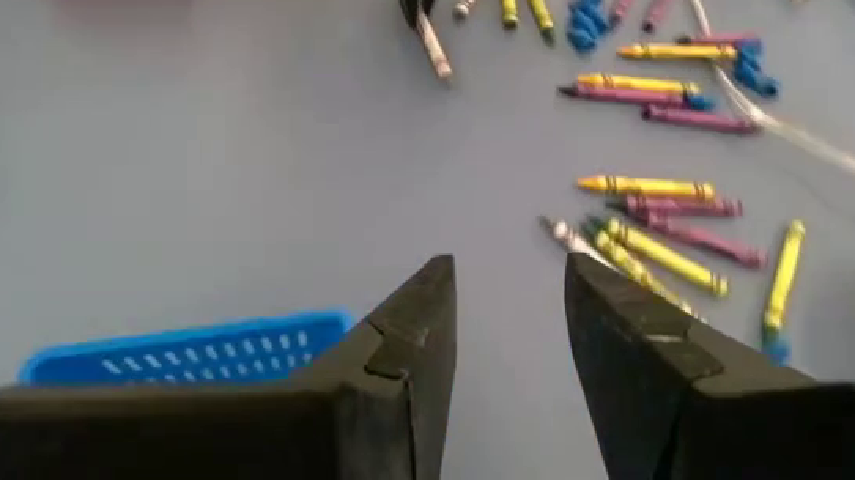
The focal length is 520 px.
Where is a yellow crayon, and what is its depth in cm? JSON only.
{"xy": [624, 233], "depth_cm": 30.0}
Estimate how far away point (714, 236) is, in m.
0.310
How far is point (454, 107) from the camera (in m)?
0.326
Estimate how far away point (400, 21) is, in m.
0.351
